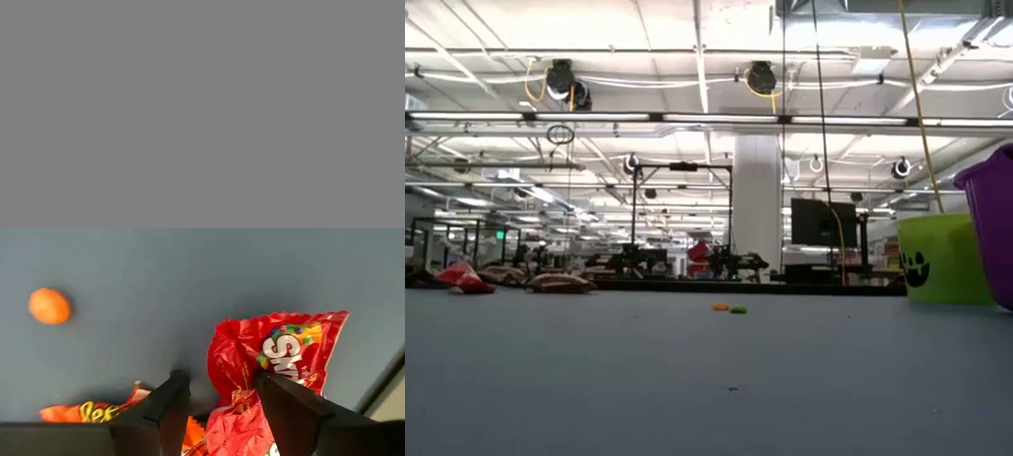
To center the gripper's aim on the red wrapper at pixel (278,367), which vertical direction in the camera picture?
up
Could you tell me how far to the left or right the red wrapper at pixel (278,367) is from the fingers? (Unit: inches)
0.9 to the right
